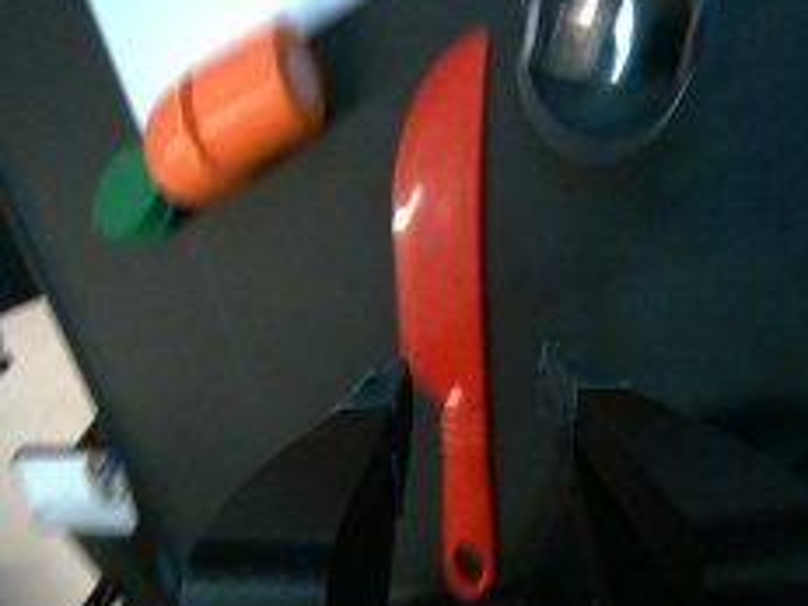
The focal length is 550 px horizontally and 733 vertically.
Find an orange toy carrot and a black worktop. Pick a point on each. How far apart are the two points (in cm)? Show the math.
Orange toy carrot: at (232, 113), depth ~ 20.3 cm
Black worktop: at (750, 260), depth ~ 20.3 cm
Offset across the image ~ 19.8 cm
Depth offset = 20.3 - 20.3 = 0.0 cm
Straight-line distance = sqrt(offset across the image**2 + depth offset**2) = sqrt(19.8**2 + 0.0**2) = 19.8 cm
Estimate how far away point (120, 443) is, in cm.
32.9
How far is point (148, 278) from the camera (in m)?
0.29
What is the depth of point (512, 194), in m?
0.22
